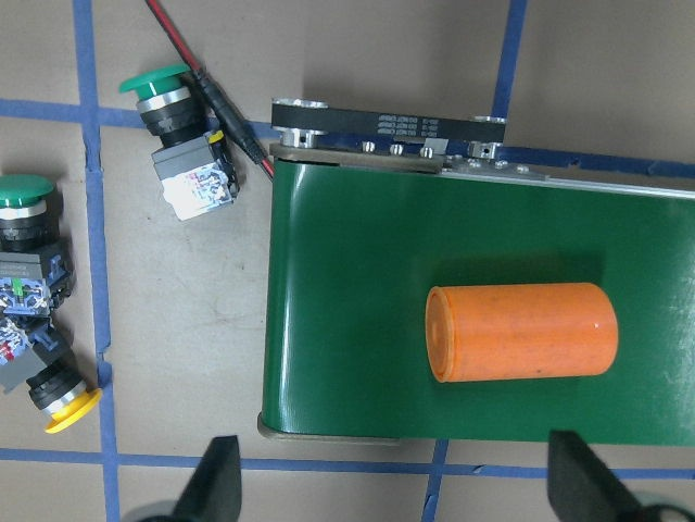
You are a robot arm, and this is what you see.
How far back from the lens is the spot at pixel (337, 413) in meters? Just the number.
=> 0.28
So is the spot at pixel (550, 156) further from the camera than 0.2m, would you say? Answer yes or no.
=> Yes
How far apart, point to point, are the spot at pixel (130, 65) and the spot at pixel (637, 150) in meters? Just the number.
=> 0.31
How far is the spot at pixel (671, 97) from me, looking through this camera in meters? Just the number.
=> 0.31
